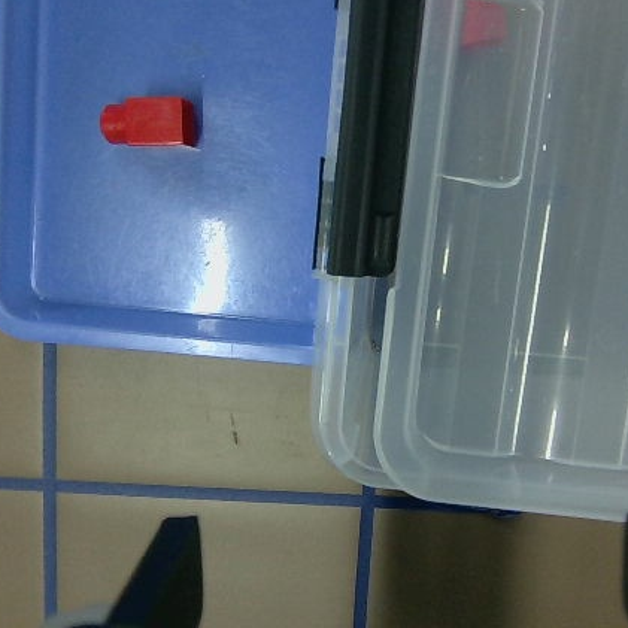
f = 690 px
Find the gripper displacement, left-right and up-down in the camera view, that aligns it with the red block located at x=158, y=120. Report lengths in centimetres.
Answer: Left: 14.8 centimeters, then up: 12.6 centimeters
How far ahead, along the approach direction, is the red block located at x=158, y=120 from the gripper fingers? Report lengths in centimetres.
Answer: Approx. 31.0 centimeters
